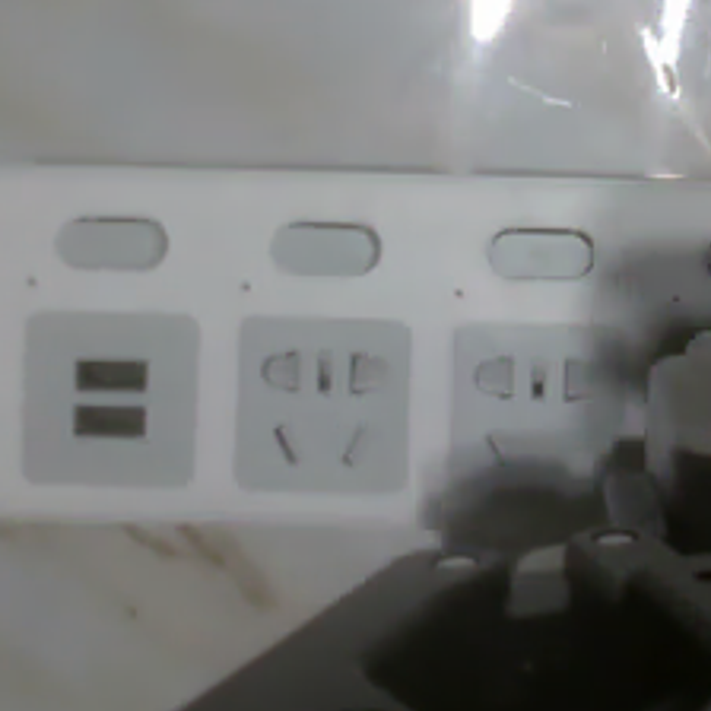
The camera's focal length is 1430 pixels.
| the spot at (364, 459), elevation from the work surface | 3 cm |
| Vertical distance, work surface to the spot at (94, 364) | 3 cm |
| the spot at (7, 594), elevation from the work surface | 0 cm |
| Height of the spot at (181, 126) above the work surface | 0 cm |
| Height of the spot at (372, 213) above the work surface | 3 cm |
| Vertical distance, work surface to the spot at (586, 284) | 3 cm |
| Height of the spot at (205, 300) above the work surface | 3 cm |
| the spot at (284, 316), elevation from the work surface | 3 cm |
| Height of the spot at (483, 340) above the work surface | 3 cm |
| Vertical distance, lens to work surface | 31 cm |
